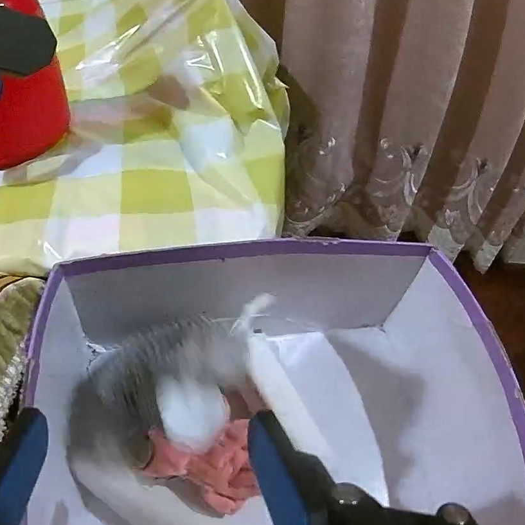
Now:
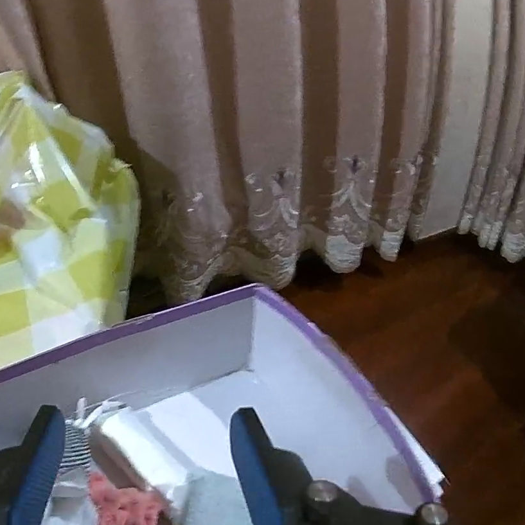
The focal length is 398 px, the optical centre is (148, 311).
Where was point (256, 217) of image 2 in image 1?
[378, 182]
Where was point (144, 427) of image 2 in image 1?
[274, 358]
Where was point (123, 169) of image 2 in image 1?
[281, 88]
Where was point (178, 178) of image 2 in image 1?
[320, 117]
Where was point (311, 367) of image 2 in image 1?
[460, 347]
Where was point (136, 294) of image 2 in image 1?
hidden
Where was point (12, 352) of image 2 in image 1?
[168, 234]
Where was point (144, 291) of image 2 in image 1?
hidden
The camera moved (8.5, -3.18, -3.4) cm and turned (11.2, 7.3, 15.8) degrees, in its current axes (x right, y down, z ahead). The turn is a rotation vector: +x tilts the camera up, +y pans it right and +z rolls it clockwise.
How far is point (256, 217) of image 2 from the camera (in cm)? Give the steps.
Same point in image 1: (378, 182)
Lens distortion: too large to triangulate
Depth by eye ~ 92.0 cm
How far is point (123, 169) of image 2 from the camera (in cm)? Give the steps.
Same point in image 1: (281, 88)
Lens distortion: too large to triangulate
Depth by eye ~ 58.8 cm
